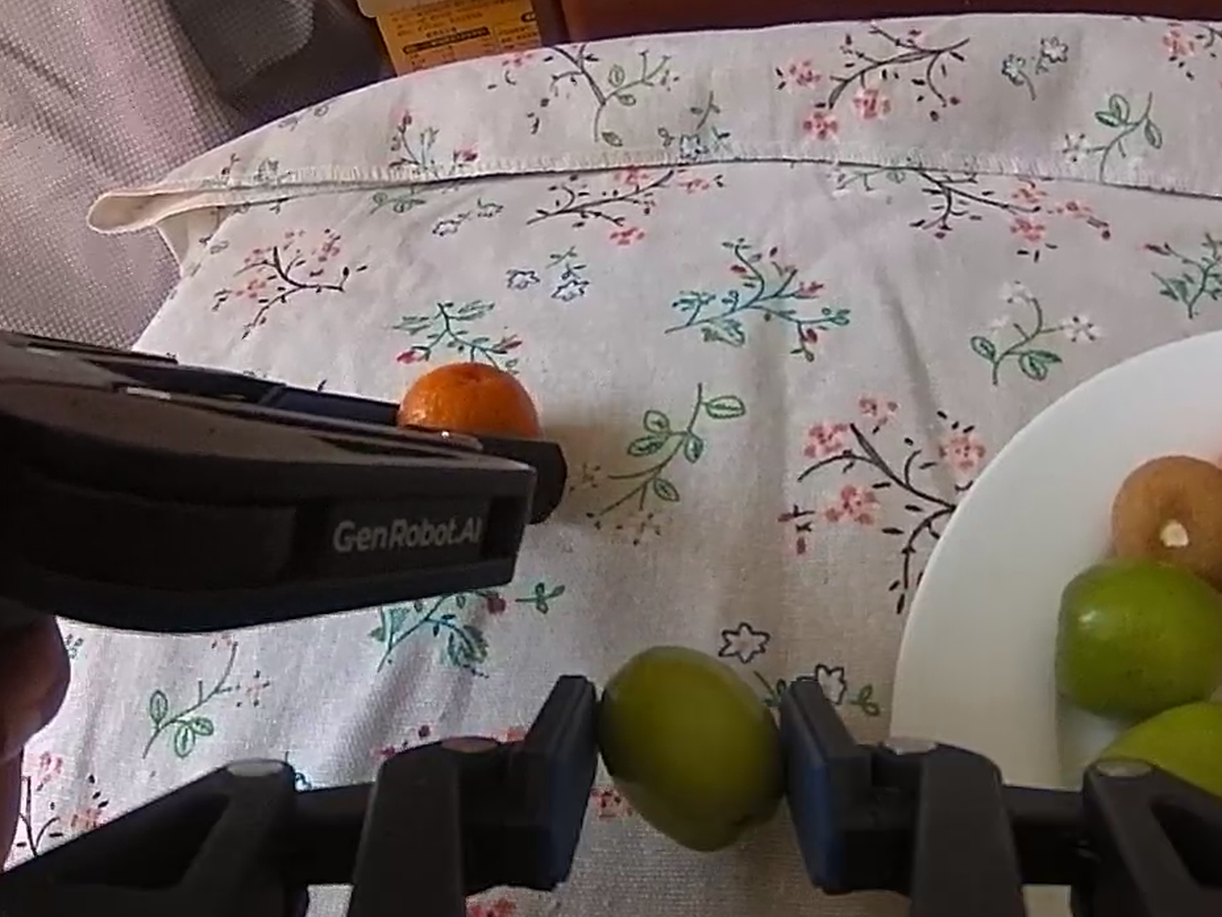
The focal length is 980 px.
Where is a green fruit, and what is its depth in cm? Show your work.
Pixel: (693, 752)
Edges: (626, 797), (754, 694)
Apparent span = √((754 − 626)² + (797 − 694)²) = 164 px
True span ≈ 2.2 cm
Distance from the camera = focal length × true span / apparent span = 980 × 2.2 / 164 = 13.1 cm
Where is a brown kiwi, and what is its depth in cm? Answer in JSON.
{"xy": [1183, 509], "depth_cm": 16.3}
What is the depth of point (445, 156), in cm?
33.3
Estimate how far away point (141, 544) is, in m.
0.091
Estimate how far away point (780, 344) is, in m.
0.248
